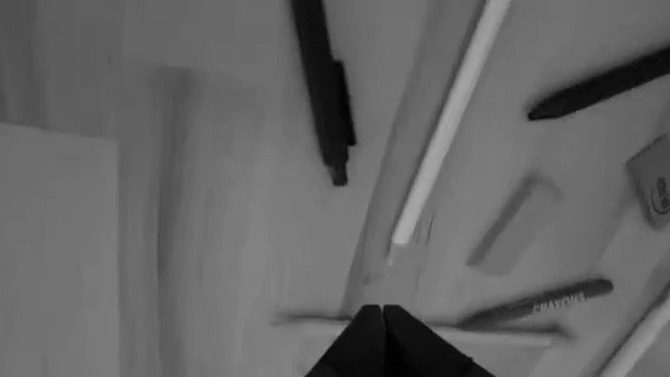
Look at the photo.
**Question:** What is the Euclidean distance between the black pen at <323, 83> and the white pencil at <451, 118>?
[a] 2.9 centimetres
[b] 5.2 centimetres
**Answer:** b

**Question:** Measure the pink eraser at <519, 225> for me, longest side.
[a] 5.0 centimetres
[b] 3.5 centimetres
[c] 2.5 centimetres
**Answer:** a

